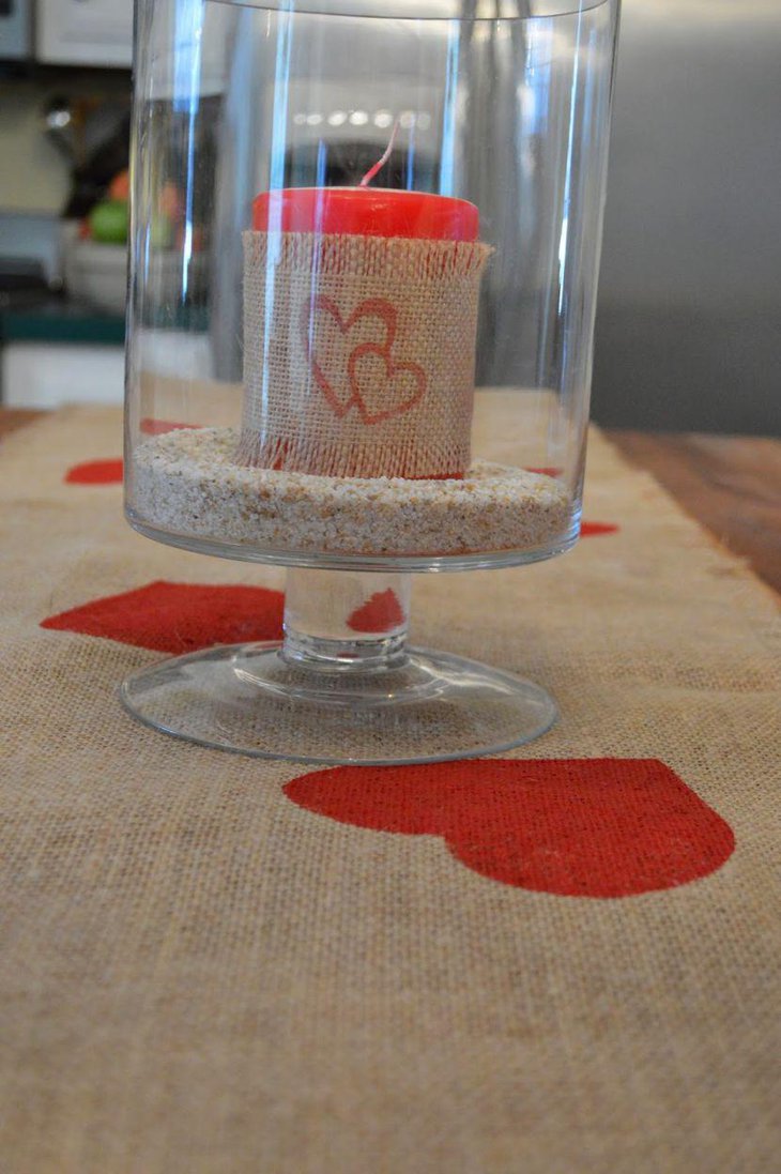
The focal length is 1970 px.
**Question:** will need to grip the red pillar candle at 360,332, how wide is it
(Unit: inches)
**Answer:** 3

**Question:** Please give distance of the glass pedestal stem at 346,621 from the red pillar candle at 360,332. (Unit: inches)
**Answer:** 4

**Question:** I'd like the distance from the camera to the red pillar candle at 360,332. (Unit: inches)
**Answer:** 24

